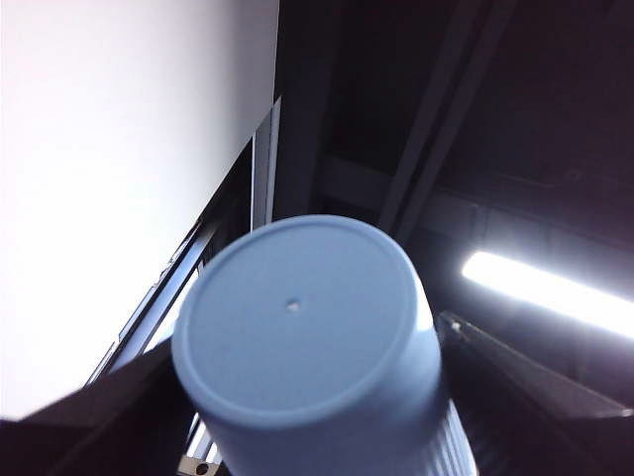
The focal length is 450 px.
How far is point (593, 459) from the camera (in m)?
0.069
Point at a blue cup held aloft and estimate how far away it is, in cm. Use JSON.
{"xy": [298, 317], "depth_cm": 9.8}
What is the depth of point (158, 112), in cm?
110.9
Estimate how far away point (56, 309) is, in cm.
100.3
